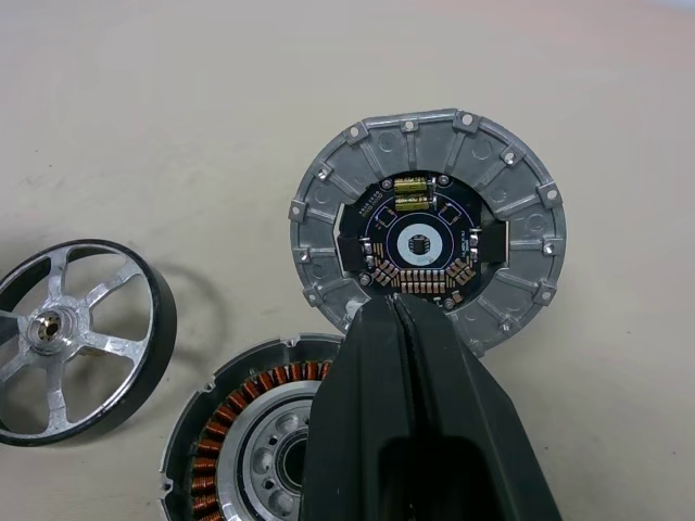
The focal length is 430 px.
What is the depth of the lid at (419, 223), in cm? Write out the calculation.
Physical size ≈ 8.9 cm
Edges: (292, 200), (563, 250)
Apparent size = √((563 − 292)² + (250 − 200)²) = 276 px
Depth = focal length × physical size / apparent size = 430 × 8.9 / 276 = 13.9 cm
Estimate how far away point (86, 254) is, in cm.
18.7
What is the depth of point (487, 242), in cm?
14.2
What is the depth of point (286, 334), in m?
0.198
